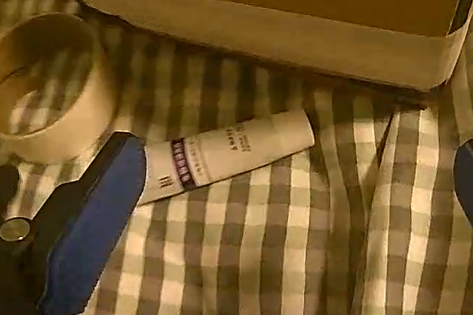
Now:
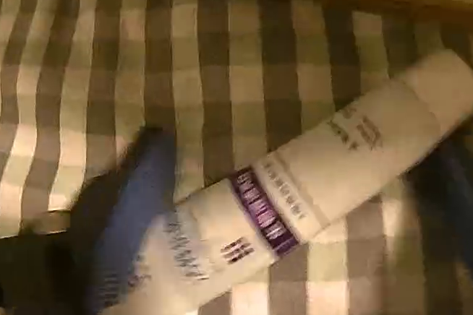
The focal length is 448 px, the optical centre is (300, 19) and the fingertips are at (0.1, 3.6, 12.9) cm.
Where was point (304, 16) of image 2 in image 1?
[228, 67]
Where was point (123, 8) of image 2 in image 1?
[131, 55]
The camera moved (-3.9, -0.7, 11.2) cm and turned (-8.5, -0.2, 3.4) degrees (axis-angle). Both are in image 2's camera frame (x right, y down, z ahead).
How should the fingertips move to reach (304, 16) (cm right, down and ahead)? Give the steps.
Match in image 1: (228, 67)
Lens distortion: small
With the camera's turn undone = (228, 67) rotated by (8.5, 0.2, -3.4) degrees = (231, 4)
Parallax in x = 231 − 304 = -73 px
Pixels from centre = 231 − 300 = -69 px
Depth = (focal length × move right − pixels from centre × move ahead) / parallax = (448 × (-3.9) − (-69) × 11.2) / (-73) = (-1747.2 − (-772.8)) / (-73) = -974.4 / (-73) = 13.3 cm
Right of the camera = (x − centre x) × depth / focal length = (304 − 300) × 13.3 / 448 = 0.1 cm
Down from the camera = (y − centre y) × depth / focal length = (16 − 19) × 13.3 / 448 = -0.1 cm
Offset = (right, down, depth) − fingertips = (0.1, -0.1, 13.3) − (0.1, 3.6, 12.9) = (0.0, -3.7, 0.4) cm
Between the fingers? no
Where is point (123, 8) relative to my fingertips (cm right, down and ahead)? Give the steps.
Match in image 1: (131, 55)
Lens distortion: too large to triangulate
Depth by eye ≈ 14.2 cm
Right of the camera ≈ -5.9 cm
Down from the camera ≈ -0.4 cm
Offset = (right, down, depth) − fingertips = (-5.9, -0.4, 14.2) − (0.1, 3.6, 12.9) = (-6.0, -4.0, 1.3) cm
Between the fingers? no
